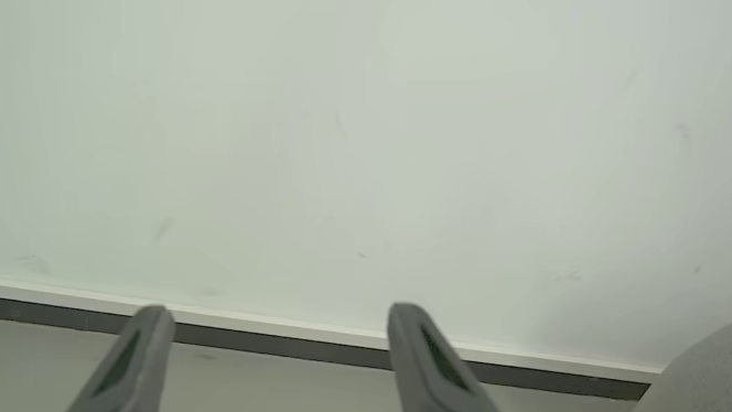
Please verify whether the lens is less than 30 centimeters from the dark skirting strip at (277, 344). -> no
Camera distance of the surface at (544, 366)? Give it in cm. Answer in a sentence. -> The camera is 88.4 centimeters from the surface at (544, 366).
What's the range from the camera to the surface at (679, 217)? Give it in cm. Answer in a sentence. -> It's about 81.1 centimeters away.
